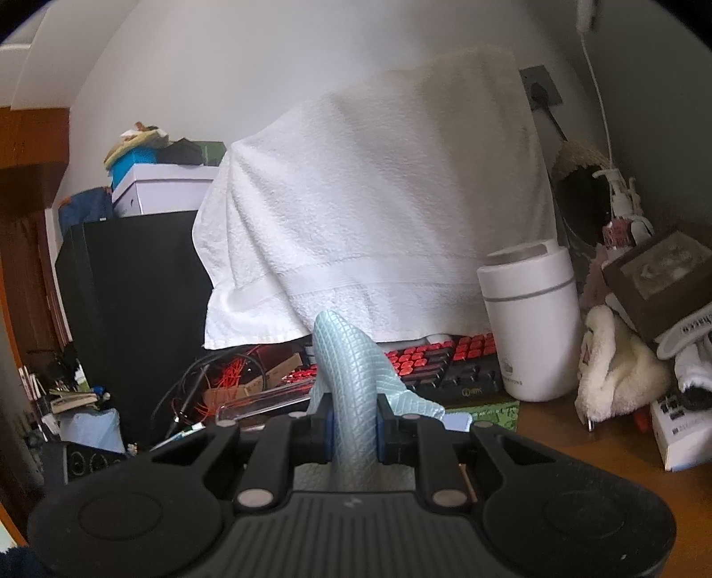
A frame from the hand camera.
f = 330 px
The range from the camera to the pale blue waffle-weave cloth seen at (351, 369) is 5.0 in.
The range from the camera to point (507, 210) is 15.5 in.
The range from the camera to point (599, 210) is 15.3 in.
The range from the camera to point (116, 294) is 17.8 in.
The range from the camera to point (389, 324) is 19.2 in.
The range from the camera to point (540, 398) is 10.3 in.
